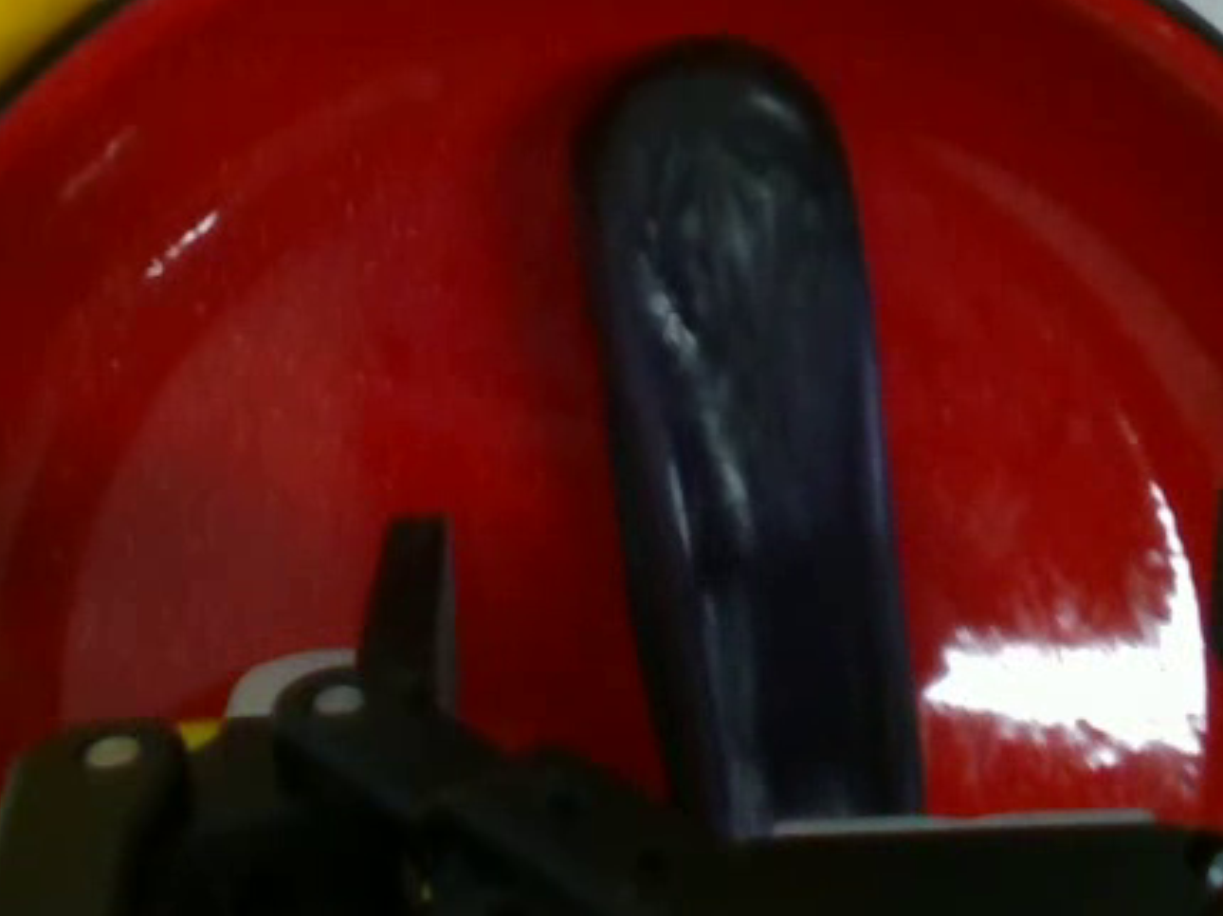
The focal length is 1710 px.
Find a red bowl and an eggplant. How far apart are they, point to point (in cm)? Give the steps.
Red bowl: at (220, 302), depth ≈ 24.9 cm
Eggplant: at (726, 274), depth ≈ 22.1 cm
Gap in the image plane ≈ 7.0 cm
Depth gap = 24.9 − 22.1 = 2.8 cm
Distance = √(gap in the image plane² + depth gap²) = √(7.0² + 2.8²) = 7.5 cm
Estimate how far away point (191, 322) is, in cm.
24.8
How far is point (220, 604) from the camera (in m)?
0.246
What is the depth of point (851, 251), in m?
0.227
